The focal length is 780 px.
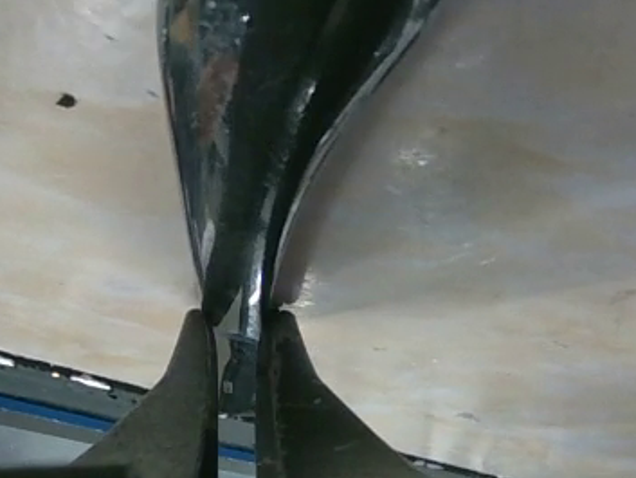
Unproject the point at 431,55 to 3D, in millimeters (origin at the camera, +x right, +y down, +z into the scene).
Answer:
(10, -16, 70)

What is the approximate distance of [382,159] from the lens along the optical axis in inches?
3.47

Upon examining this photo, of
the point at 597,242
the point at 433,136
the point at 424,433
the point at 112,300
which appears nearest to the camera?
the point at 433,136

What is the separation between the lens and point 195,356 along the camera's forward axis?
116mm

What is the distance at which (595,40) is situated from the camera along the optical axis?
6.6 cm

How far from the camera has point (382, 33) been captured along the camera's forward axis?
63 millimetres

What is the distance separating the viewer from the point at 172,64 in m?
0.070

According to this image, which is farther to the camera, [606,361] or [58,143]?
[606,361]

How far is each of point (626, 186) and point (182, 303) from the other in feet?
0.293

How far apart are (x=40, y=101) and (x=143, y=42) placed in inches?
0.74

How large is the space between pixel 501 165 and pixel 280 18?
35mm

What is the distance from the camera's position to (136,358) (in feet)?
0.673

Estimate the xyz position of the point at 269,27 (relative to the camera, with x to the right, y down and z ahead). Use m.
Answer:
(-0.004, -0.017, 0.063)

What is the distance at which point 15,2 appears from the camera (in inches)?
2.63

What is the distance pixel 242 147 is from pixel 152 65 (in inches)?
0.48

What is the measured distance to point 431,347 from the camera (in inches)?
6.35

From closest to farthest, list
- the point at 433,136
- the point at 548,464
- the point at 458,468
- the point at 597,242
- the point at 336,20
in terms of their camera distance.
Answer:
the point at 336,20
the point at 433,136
the point at 597,242
the point at 548,464
the point at 458,468

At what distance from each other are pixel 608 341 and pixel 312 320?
0.175 ft

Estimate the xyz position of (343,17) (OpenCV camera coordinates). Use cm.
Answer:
(0.2, -1.7, 6.1)

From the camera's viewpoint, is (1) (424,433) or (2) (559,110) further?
(1) (424,433)

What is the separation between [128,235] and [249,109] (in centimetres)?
5.2

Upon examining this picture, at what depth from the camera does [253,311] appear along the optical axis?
122mm
